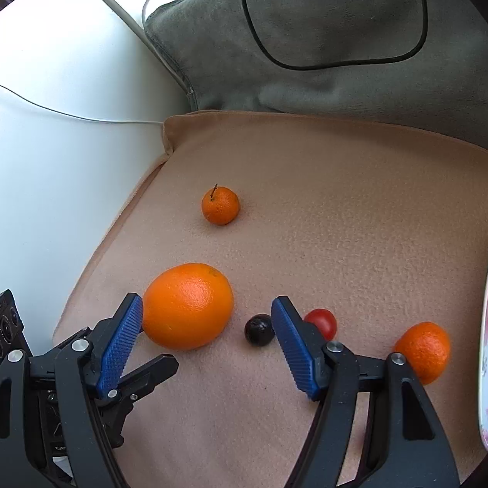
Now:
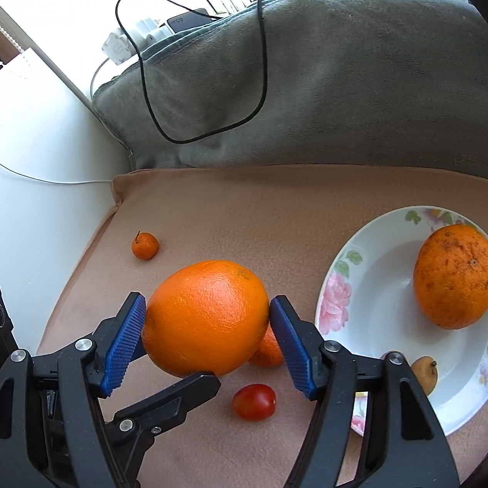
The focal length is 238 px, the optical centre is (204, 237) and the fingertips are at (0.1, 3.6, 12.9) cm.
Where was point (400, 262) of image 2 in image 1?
out of view
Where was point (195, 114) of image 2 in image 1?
[308, 41]
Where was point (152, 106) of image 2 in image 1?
[241, 27]
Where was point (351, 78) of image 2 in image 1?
out of view
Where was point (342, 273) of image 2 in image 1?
out of view
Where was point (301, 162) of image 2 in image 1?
[430, 129]
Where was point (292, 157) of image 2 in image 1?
[425, 119]
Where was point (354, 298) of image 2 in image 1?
out of view
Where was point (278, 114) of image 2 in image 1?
[423, 65]
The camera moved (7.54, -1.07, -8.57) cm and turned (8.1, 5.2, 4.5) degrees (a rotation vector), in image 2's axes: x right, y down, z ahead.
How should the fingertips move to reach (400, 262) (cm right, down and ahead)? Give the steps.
Same point in image 1: out of view, so can't triangulate
Estimated depth ≈ 14.0 cm
Right of the camera ≈ 15.5 cm
Down from the camera ≈ 1.9 cm
Offset = (right, down, depth) - fingertips = (15.5, 1.9, 14.0) - (0.1, 3.6, 12.9) = (15.4, -1.7, 1.1) cm
Between the fingers? no
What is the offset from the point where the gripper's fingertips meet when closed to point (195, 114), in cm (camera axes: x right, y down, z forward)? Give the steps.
Same point in image 1: (308, 41)
Lens distortion: too large to triangulate
Estimated depth ≈ 25.6 cm
Right of the camera ≈ -1.1 cm
Down from the camera ≈ -14.6 cm
Offset = (right, down, depth) - fingertips = (-1.1, -14.6, 25.6) - (0.1, 3.6, 12.9) = (-1.2, -18.2, 12.7) cm
Between the fingers? no
